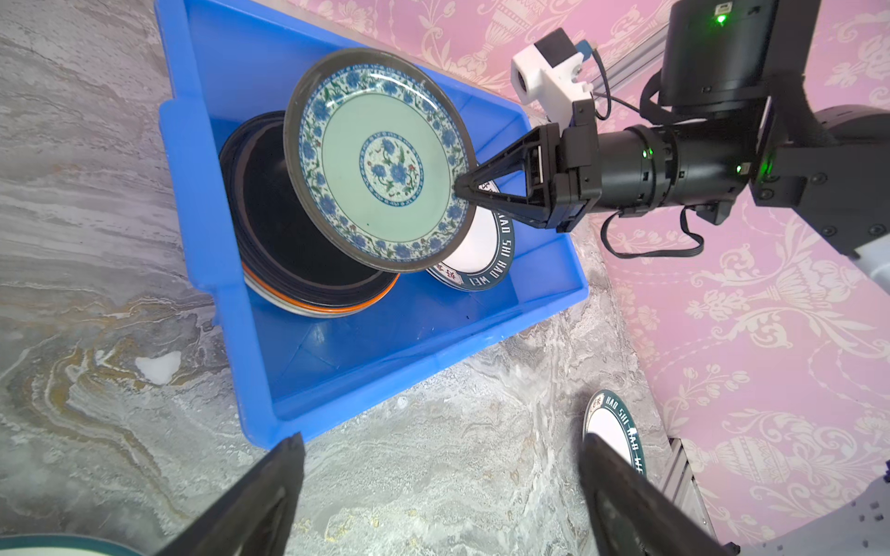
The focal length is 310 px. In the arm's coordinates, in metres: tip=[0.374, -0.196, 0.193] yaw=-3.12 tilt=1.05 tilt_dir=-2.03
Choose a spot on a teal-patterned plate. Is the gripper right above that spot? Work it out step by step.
Teal-patterned plate: pixel (378, 147)
Where the gripper would land: (280, 436)
Offset right in the image ≈ 0.012 m
Offset up in the image ≈ 0.186 m
Image right, in the arm's axes = (cos(yaw), sin(yaw)) = (cos(-3.12), sin(-3.12)) = (-1.000, -0.022)
Image up, in the arm's axes = (-sin(yaw), cos(yaw)) = (0.022, -1.000)
Move = offset right · image right + offset up · image up = 0.012 · (-1.000, -0.022) + 0.186 · (0.022, -1.000) = (-0.008, -0.186) m
Goal = tip + move = (0.374, -0.196) + (-0.008, -0.186) = (0.366, -0.382) m
Length of the move = √((-0.008)² + (-0.186)²) = 0.186 m
Lined up (within 0.02 m)? 0.186 ≥ 0.02, so no
